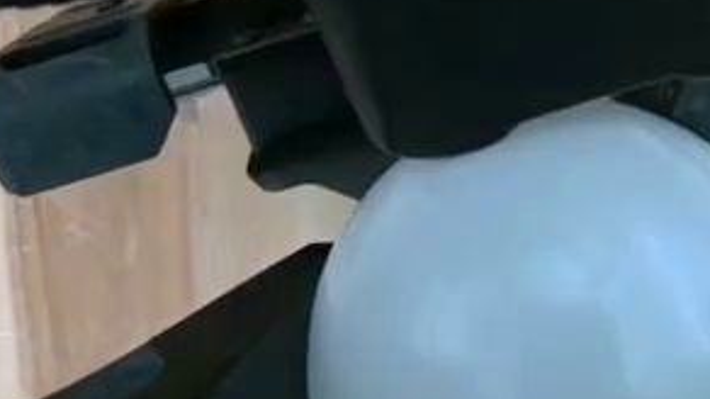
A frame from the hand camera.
Q1. dist the spot at pixel (494, 91) to the spot at pixel (210, 290) (cm)? No need to be exact. Number only.
A1. 16

Q2. dist the spot at pixel (346, 15) to the spot at pixel (662, 278) (cm)? No need to be exact. Number only.
A2. 4

Q3. dist the spot at pixel (492, 353) to the spot at pixel (331, 390) (cm)? No need to be exact. Number only.
A3. 2

